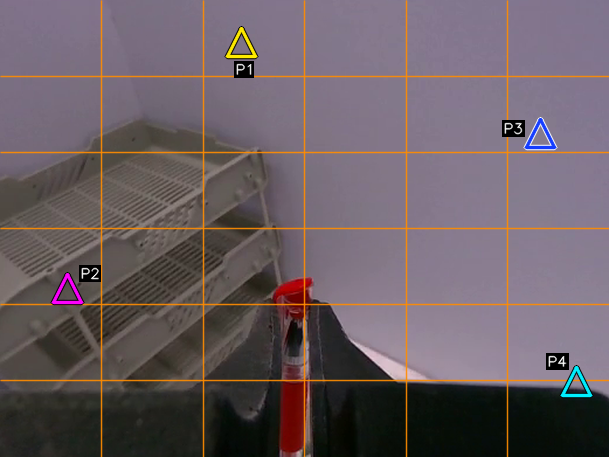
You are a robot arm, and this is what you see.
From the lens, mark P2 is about 38.5 cm away.
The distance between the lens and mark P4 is 41.4 cm.
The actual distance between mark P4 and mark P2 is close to 46.0 cm.
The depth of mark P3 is 33.2 cm.
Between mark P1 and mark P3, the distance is 30.0 cm.
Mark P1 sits 47.5 cm from the camera.
